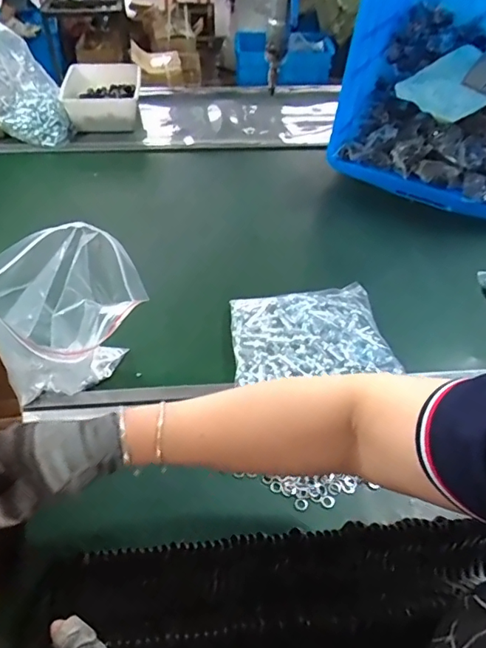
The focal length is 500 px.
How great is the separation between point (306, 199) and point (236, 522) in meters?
0.62

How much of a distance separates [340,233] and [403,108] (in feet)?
0.82

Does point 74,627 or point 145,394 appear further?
point 145,394

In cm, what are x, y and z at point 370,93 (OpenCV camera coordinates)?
(23.8, -43.1, 95.0)

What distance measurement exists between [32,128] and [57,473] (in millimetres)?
836

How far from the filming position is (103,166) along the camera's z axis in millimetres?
1013

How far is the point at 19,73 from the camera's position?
1.02m

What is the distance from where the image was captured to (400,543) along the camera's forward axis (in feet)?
1.42

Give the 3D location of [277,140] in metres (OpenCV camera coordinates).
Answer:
(0.075, -0.402, 1.104)

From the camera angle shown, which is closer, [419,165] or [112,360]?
[112,360]

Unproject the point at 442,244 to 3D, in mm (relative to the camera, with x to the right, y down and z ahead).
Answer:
(354, -139, 893)

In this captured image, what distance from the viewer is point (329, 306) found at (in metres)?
0.69

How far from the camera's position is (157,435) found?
1.301ft

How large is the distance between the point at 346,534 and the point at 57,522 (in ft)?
0.85

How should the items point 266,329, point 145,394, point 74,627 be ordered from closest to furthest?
point 74,627 → point 145,394 → point 266,329

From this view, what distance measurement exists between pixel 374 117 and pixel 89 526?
84.6cm

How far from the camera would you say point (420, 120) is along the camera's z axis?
0.89 m

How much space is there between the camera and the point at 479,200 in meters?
0.89

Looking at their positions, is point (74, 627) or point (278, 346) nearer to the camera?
point (74, 627)

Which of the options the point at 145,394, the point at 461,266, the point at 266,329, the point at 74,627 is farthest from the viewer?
the point at 461,266

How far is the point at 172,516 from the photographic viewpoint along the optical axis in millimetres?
479

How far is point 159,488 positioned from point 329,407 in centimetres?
20.4

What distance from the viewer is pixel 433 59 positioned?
3.235 feet
